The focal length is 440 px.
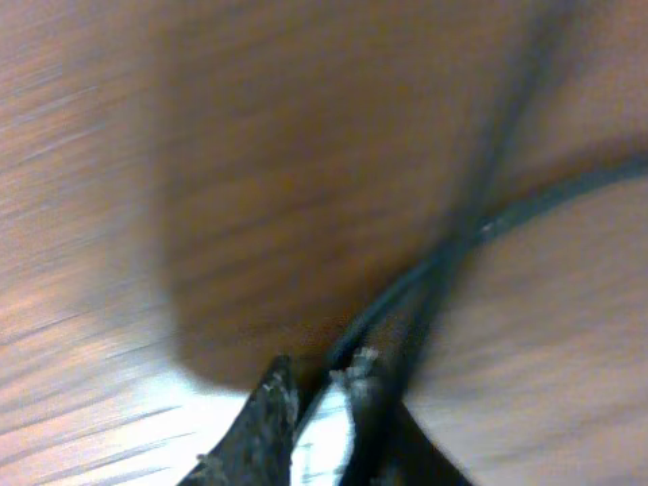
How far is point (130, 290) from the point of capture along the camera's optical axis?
0.095 metres

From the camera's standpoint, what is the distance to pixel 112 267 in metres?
0.094

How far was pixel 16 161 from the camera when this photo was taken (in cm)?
8.9

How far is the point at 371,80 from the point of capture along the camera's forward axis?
87 mm

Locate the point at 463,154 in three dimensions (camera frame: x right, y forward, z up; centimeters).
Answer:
(2.9, 9.0, 1.8)

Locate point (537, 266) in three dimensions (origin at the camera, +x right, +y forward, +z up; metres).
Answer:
(0.046, 0.095, -0.005)

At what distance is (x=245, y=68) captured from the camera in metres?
0.086

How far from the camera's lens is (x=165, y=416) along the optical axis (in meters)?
0.101

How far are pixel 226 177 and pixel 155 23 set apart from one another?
0.032 m

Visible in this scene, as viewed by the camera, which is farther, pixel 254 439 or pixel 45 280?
pixel 45 280

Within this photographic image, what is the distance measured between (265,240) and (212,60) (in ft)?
0.124

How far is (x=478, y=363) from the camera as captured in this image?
0.100 metres

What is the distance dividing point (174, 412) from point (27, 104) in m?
0.074

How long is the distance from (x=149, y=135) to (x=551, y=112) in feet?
0.268

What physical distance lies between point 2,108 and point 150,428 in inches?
3.02

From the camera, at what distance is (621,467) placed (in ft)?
0.346

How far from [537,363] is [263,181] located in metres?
0.074

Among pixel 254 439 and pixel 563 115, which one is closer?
pixel 254 439

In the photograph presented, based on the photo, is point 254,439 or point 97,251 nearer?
point 254,439

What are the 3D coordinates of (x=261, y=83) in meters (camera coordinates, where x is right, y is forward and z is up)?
(-0.013, 0.087, 0.032)

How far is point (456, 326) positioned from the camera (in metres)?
0.098
